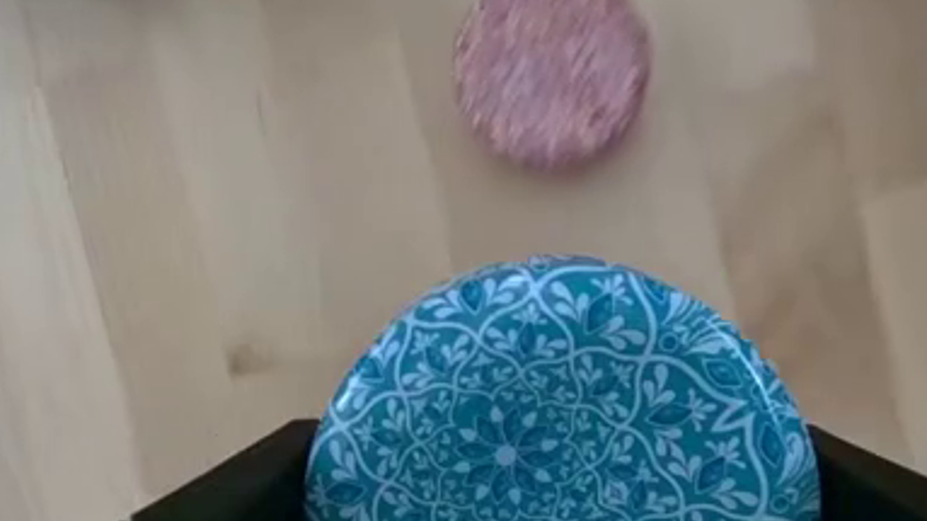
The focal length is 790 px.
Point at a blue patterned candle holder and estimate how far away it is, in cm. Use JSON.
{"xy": [562, 471], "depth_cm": 8.7}
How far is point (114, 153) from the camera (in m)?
0.302
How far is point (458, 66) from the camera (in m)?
0.246
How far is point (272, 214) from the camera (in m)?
0.296
